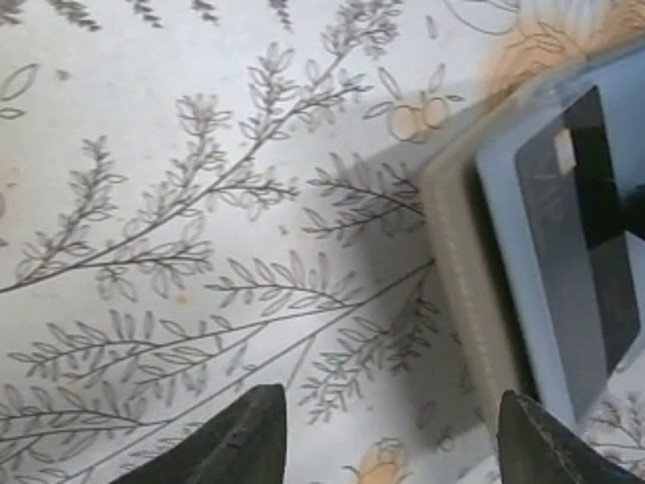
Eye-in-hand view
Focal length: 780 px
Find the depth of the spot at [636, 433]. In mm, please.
276 mm
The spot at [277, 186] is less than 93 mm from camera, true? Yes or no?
No
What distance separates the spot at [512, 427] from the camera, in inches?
5.1 in
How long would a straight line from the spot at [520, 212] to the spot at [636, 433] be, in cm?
13.1 cm
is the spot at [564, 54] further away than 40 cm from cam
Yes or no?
No
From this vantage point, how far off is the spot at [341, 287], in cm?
20.6 cm
